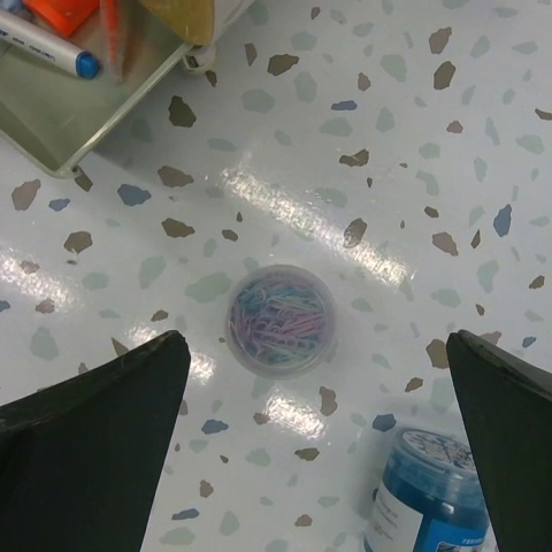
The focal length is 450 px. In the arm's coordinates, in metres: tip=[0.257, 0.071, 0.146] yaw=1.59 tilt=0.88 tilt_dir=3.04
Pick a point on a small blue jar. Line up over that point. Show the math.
Small blue jar: at (430, 503)
Going straight down, the gripper lands at: (291, 314)
Offset right in the picture ≈ 0.073 m
Offset up in the picture ≈ -0.100 m
Picture right, in the arm's axes = (cos(yaw), sin(yaw)) = (cos(1.59), sin(1.59)) = (-0.019, 1.000)
Picture up, in the arm's axes = (-sin(yaw), cos(yaw)) = (-1.000, -0.019)
Move = offset right * picture right + offset up * picture up = 0.073 * (-0.019, 1.000) + (-0.100) * (-1.000, -0.019) = (0.099, 0.075) m
New position = tip + move = (0.257, 0.071) + (0.099, 0.075) = (0.356, 0.146) m
Length of the move = sqrt(0.099^2 + 0.075^2) = 0.124 m
Lined up to begin with (within 0.02 m)? 0.124 >= 0.02, so no
